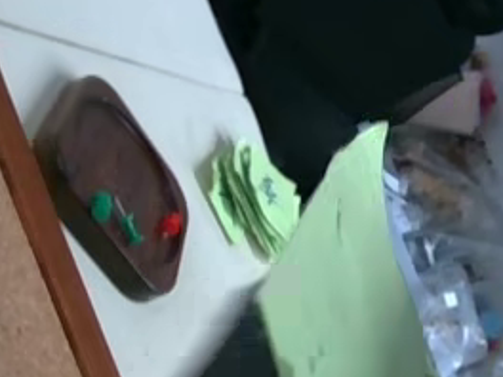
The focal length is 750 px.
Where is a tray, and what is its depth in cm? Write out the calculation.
Position in the image: (113, 189)
Edge pixels: (53, 101), (174, 283)
Span in the image = sqrt((174 - 53)^2 + (283 - 101)^2) = 219 px
Real span ≈ 9.4 cm
Depth = focal length * real span / span in the image = 750 * 9.4 / 219 = 32.2 cm
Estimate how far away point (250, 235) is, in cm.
49.9
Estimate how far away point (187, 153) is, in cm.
45.1
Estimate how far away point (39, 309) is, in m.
0.24
